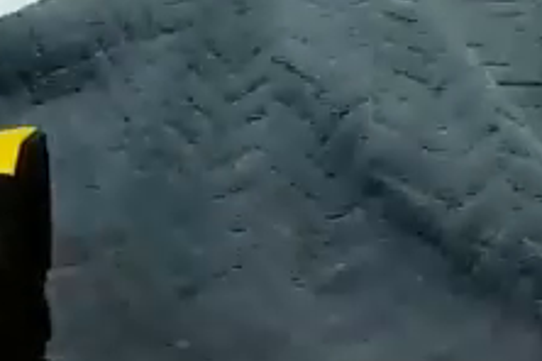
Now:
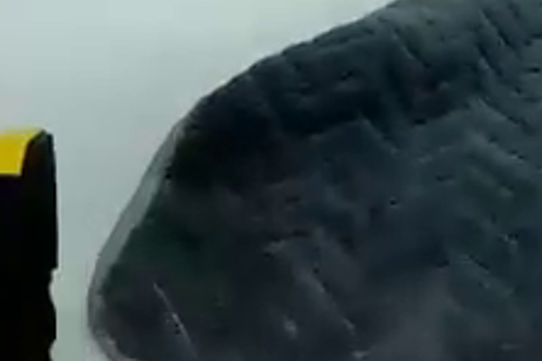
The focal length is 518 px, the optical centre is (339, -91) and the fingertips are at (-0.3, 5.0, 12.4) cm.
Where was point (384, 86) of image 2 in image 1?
[11, 71]
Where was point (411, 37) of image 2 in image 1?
[36, 30]
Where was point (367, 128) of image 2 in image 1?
out of view
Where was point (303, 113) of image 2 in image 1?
out of view
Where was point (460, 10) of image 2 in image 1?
[86, 7]
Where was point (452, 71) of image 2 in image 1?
[68, 61]
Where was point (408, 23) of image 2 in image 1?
[38, 17]
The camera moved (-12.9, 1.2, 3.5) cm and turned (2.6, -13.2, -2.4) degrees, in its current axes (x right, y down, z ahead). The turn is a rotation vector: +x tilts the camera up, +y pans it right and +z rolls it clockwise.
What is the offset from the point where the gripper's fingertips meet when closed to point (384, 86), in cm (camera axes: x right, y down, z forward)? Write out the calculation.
In image 1: (11, 71)
Lens distortion: too large to triangulate
Depth ≈ 19.6 cm
Right of the camera ≈ 1.8 cm
Down from the camera ≈ 7.0 cm
Offset = (right, down, depth) - fingertips = (1.8, 7.0, 19.6) - (-0.3, 5.0, 12.4) = (2.1, 2.0, 7.2) cm
Is that point where the fingertips would close? no
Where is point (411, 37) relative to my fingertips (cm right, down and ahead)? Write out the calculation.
In image 1: (36, 30)
Lens distortion: too large to triangulate
Depth ≈ 21.0 cm
Right of the camera = (x - centre x) · depth / focal length = (411 - 339) · 21.0 / 518 = 2.9 cm
Down from the camera = (y - centre y) · depth / focal length = (37 - (-91)) · 21.0 / 518 = 5.2 cm
Offset = (right, down, depth) - fingertips = (2.9, 5.2, 21.0) - (-0.3, 5.0, 12.4) = (3.2, 0.2, 8.6) cm
Is that point where the fingertips would close? no
